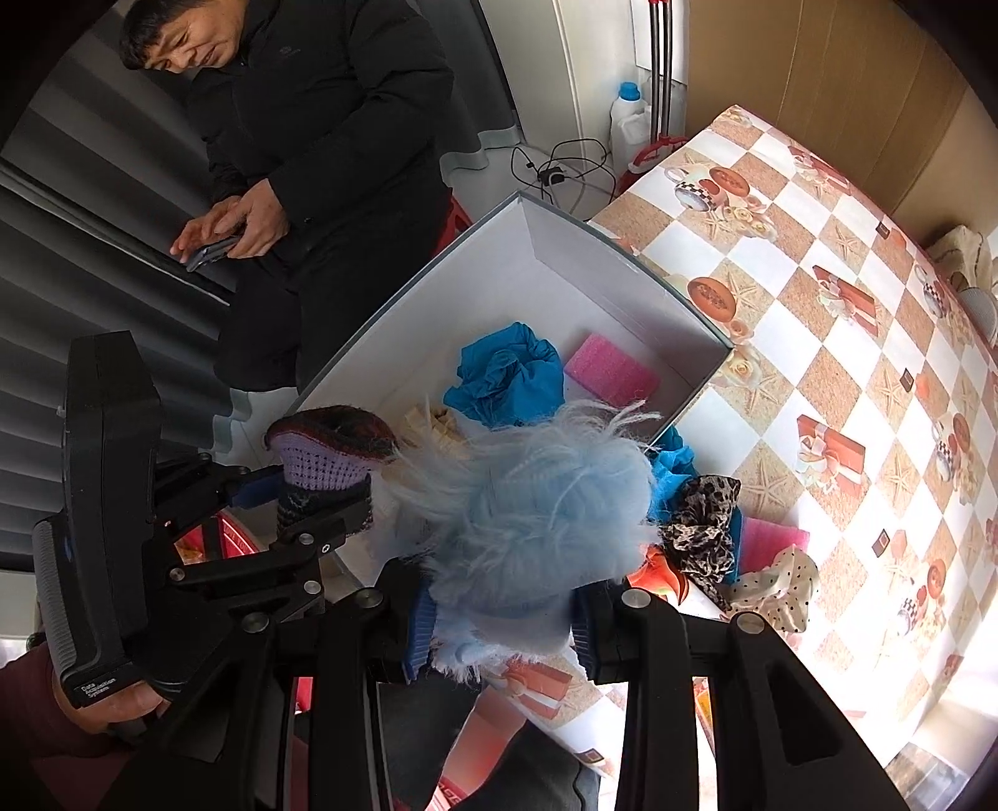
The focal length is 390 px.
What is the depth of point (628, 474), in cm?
10.2
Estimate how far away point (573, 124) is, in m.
0.818
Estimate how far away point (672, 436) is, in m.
0.266
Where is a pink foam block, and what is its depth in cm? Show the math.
Position in the image: (604, 370)
Edges: (577, 351), (645, 398)
Apparent span = sqrt((645 - 577)^2 + (398 - 351)^2) = 83 px
Physical span ≈ 6.8 cm
Depth = focal length * physical span / apparent span = 390 * 6.8 / 83 = 32.0 cm
